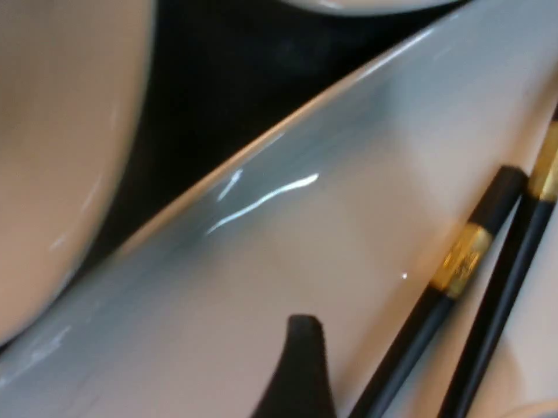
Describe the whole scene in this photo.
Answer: A close-up view shows a glossy, pale dish with two slim black sticks with gold bands, which look like chopsticks, lying on it at the right. Parts of other pale, rounded dishes appear at the left and top, with a dark surface between them. A blurry dark tip, probably part of the gripper, pokes in from the bottom edge.
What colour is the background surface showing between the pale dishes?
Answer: The surface between the dishes is black.
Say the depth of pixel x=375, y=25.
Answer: 13.4 centimetres.
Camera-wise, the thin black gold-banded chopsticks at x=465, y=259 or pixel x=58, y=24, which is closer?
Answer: Pixel x=58, y=24.
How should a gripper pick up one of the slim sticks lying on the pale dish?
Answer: It should close gently across the stick's narrow width, taking care not to knock the other stick beside it.
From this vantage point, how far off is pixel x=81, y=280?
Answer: 13.0 centimetres.
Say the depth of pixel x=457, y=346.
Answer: 15.7 centimetres.
